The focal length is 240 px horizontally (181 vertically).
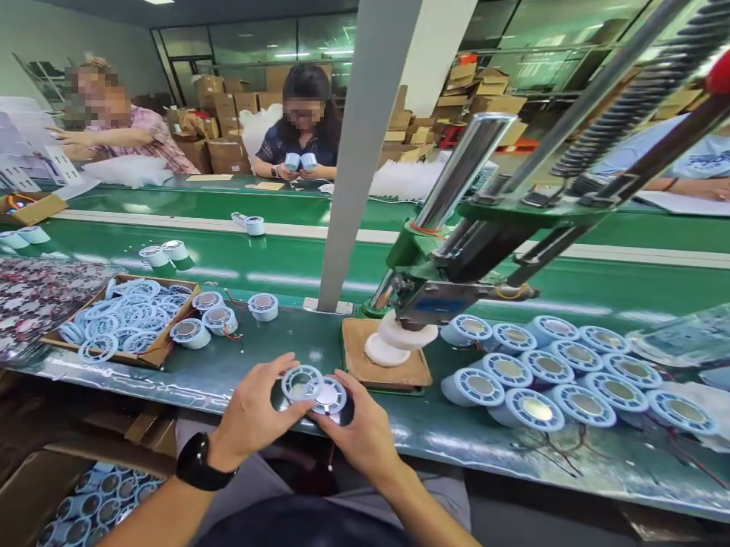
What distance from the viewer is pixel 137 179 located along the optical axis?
84.3 centimetres

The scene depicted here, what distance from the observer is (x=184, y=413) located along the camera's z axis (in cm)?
47.4

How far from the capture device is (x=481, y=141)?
22.9 cm

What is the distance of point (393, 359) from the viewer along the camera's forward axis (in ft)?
1.272

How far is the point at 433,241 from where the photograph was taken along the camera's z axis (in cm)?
29.9

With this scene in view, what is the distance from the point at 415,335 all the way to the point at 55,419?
1.438m

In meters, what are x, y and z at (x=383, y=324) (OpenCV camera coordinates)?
(0.020, 0.085, 0.324)

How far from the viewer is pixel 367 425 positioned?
0.942 feet

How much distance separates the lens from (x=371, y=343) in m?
0.389

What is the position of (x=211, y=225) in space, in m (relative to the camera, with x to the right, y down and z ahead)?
(-0.493, -0.212, 0.675)

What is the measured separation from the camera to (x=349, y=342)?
408 millimetres

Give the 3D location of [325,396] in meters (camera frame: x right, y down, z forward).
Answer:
(-0.052, 0.216, 0.316)

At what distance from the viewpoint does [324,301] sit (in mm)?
447
